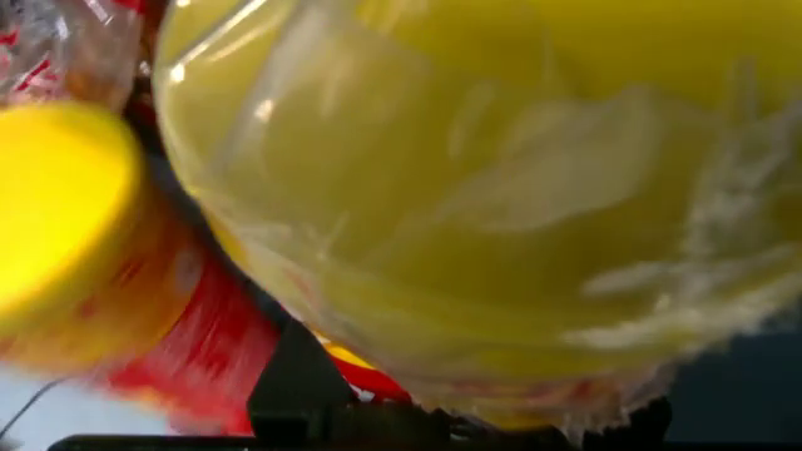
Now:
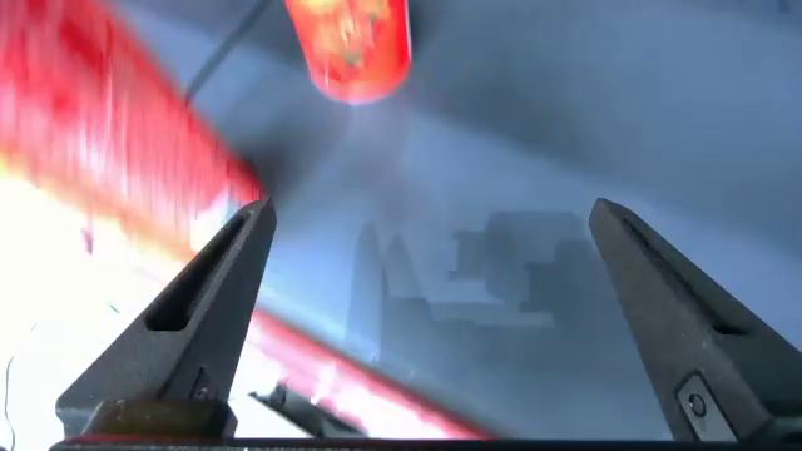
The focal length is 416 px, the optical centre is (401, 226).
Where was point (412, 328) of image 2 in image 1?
out of view
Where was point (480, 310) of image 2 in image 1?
out of view
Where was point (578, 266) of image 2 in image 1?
out of view
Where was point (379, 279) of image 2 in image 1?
out of view
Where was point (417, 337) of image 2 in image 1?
out of view
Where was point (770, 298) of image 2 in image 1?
out of view
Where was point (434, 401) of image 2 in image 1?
out of view
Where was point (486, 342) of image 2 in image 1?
out of view
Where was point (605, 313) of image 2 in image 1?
out of view
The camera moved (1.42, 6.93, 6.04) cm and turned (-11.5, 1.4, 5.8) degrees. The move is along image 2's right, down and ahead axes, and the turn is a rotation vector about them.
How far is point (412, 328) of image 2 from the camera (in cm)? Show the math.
In image 1: out of view, so can't triangulate
Depth ≈ 19.4 cm
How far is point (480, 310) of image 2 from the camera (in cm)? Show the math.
In image 1: out of view, so can't triangulate
Depth ≈ 19.6 cm
